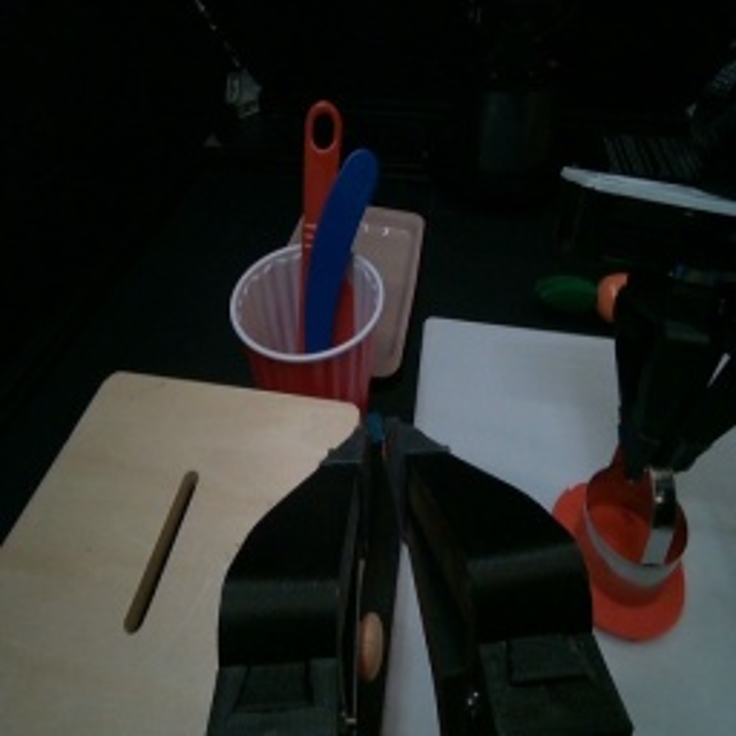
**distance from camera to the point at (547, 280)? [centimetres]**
41.0 centimetres.

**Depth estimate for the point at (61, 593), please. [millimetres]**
175 millimetres.

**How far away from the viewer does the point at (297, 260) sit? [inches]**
12.2 inches.

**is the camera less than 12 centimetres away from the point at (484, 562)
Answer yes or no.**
Yes.

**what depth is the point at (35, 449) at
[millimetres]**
355 millimetres.

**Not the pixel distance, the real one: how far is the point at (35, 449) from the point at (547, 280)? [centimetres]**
44.7 centimetres.

